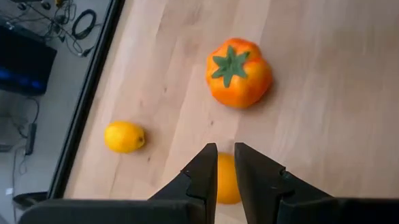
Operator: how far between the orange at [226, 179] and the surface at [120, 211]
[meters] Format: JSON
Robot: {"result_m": 0.206}
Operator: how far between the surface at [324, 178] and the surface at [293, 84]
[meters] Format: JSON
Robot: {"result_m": 0.114}
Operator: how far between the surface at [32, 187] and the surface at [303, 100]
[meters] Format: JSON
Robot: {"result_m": 2.370}
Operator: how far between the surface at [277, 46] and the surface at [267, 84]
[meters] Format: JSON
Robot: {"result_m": 0.071}
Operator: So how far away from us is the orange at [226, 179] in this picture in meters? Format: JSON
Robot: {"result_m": 0.229}
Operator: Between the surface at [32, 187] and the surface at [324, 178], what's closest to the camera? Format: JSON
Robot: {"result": "surface at [324, 178]"}
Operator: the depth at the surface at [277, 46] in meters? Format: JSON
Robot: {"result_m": 0.288}
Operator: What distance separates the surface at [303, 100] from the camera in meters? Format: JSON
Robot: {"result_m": 0.259}
